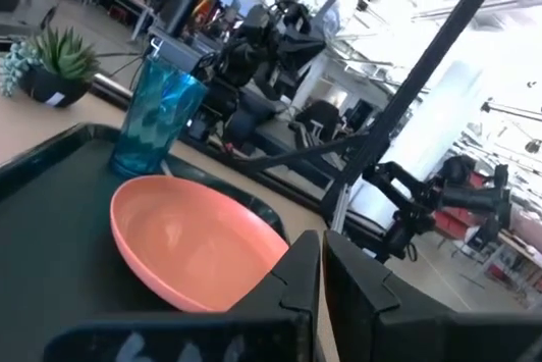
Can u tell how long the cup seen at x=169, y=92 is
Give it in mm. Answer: Maybe 180 millimetres.
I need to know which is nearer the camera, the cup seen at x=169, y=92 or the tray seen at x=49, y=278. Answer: The tray, I think.
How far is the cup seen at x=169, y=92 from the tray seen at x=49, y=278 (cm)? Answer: approx 28.8 centimetres
